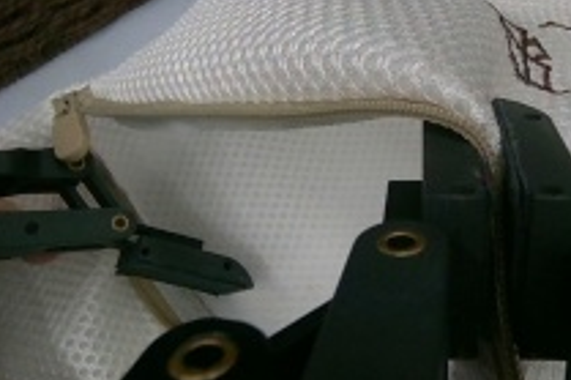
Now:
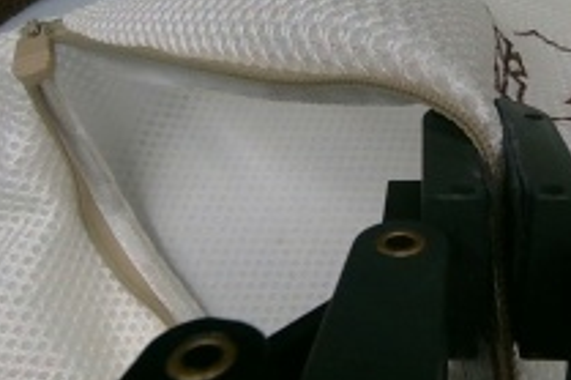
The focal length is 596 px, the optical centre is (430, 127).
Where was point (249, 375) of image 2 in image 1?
on the gripper
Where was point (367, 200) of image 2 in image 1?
hidden
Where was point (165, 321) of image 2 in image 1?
hidden
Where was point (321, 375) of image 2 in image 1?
on the gripper
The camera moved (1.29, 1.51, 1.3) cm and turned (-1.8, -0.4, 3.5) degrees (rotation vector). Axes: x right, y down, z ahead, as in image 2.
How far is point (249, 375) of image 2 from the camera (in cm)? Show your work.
Same point in image 1: it moves with the camera, so can't triangulate
Estimated depth ~ 5.7 cm
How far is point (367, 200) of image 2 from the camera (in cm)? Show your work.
Same point in image 1: hidden, so can't triangulate
Estimated depth ~ 21.0 cm
